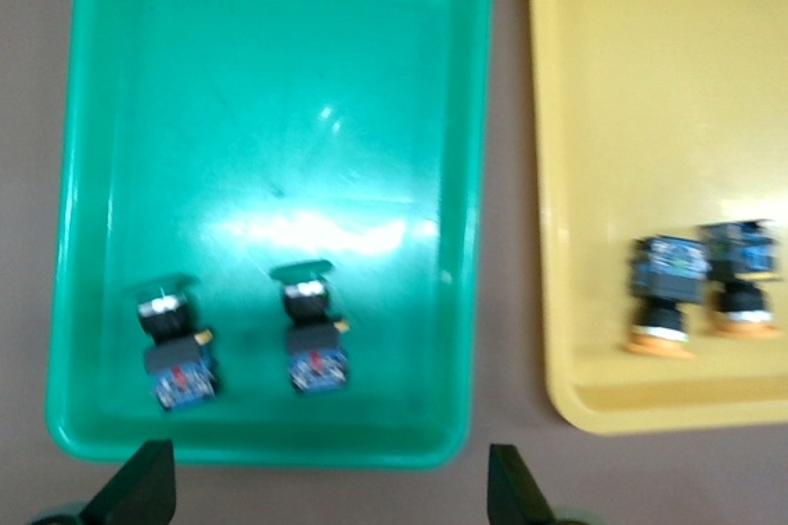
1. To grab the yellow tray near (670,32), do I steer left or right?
It's right for the yellow tray near (670,32).
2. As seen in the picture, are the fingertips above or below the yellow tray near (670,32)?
The fingertips appear below the yellow tray near (670,32) in the picture.
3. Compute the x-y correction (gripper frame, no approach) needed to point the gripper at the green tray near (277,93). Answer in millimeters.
The in-plane displacement from the gripper axis to the green tray near (277,93) amounts to 49 millimeters to the left and 148 millimeters up.
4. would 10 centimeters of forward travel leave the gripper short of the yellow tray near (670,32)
yes
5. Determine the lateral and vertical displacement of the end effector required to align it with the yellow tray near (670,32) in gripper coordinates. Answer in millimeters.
It's 224 millimeters to the right and 196 millimeters up.
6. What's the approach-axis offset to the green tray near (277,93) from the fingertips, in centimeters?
Approximately 20.4 centimeters.
